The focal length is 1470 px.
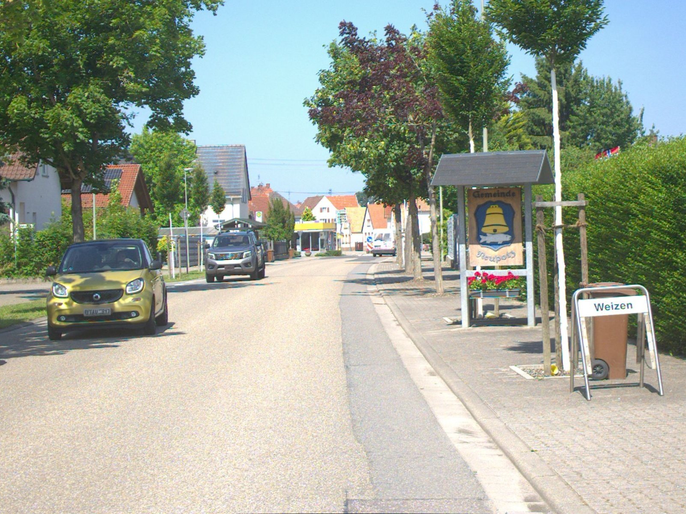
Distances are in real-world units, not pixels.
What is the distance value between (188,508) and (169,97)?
1475 inches

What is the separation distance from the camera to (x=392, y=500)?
336 inches

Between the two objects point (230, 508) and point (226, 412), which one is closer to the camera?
point (230, 508)

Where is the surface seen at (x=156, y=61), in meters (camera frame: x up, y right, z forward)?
(5.70, -5.47, 43.07)

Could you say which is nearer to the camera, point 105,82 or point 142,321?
point 142,321

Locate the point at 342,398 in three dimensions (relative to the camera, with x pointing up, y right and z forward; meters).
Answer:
(-1.32, -0.01, 13.72)

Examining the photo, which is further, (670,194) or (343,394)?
(670,194)

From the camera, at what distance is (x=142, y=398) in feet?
45.6

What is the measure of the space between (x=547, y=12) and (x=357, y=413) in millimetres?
4906

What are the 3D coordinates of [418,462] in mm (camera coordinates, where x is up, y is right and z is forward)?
(-1382, 510, 9925)

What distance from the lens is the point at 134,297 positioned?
22.7 m

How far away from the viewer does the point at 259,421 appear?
12.0 metres

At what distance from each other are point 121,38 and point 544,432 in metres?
29.7

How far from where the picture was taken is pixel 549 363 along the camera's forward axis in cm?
1657

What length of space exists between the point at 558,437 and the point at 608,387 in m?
2.94

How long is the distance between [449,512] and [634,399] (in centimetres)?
513

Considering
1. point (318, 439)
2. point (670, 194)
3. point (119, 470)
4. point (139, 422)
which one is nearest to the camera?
point (119, 470)

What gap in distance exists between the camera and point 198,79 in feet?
142

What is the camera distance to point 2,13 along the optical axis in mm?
18458

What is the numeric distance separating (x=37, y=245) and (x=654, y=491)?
53670 millimetres

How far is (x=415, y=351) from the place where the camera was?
63.5 ft

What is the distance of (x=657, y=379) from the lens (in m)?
13.9

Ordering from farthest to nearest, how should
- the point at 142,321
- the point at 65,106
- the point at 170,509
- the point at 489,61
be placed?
the point at 65,106
the point at 489,61
the point at 142,321
the point at 170,509
